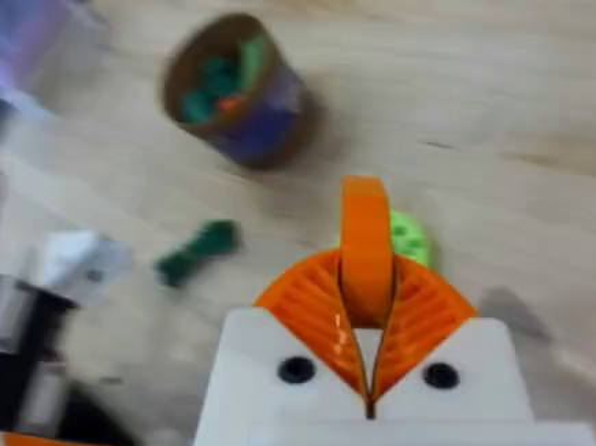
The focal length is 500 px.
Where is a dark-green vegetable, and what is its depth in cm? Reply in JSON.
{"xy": [197, 252], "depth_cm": 52.7}
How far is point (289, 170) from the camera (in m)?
0.538
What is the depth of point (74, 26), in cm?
84.3
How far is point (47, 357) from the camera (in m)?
0.356
